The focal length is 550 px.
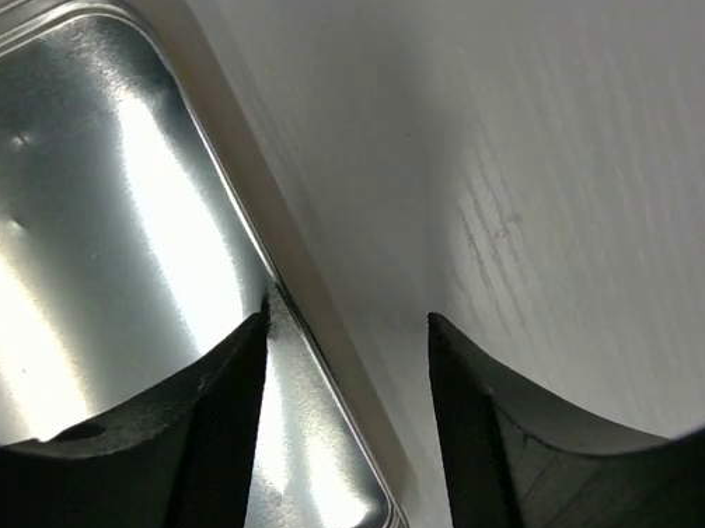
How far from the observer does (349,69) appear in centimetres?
13.1

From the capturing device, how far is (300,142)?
0.449 ft

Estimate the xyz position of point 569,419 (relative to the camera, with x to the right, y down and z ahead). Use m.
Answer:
(0.031, 0.022, 0.079)

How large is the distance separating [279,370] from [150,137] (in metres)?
0.073

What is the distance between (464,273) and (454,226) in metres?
0.014

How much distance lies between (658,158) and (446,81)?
59mm

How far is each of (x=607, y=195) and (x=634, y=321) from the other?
0.039 meters

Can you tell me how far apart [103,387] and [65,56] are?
9.3 cm

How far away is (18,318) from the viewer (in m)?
0.154

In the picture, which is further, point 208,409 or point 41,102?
point 41,102

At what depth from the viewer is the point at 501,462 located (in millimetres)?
76

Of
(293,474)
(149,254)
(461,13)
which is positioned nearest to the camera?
(461,13)

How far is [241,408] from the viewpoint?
110 millimetres

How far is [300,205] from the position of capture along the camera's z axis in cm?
14.2

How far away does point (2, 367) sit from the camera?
16.0 centimetres

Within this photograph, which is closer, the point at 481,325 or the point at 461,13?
the point at 461,13

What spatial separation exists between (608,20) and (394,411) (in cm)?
11.8

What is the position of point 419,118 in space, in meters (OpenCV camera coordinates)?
(0.017, -0.036, 0.135)

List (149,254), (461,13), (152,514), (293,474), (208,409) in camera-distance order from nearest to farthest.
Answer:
(152,514)
(208,409)
(461,13)
(149,254)
(293,474)

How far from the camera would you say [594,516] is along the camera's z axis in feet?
0.177

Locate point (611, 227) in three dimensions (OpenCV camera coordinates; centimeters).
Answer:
(6.9, -1.0, 14.5)

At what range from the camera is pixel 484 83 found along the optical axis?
0.132 meters
